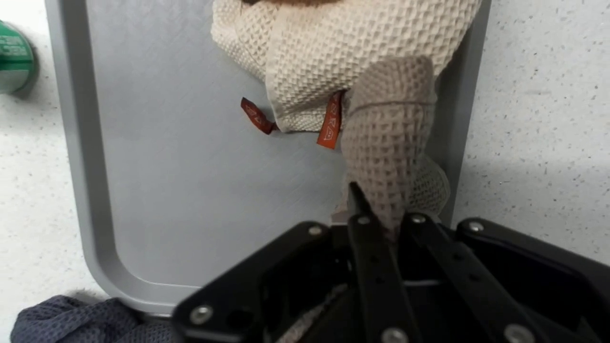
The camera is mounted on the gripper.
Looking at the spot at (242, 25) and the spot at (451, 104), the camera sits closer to the spot at (242, 25).
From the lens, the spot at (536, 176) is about 276 mm away.
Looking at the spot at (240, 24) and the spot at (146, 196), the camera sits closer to the spot at (240, 24).
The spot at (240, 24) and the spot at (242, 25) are 3 mm apart.
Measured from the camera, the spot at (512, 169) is 276 mm away.
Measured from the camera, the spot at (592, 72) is 252 mm away.
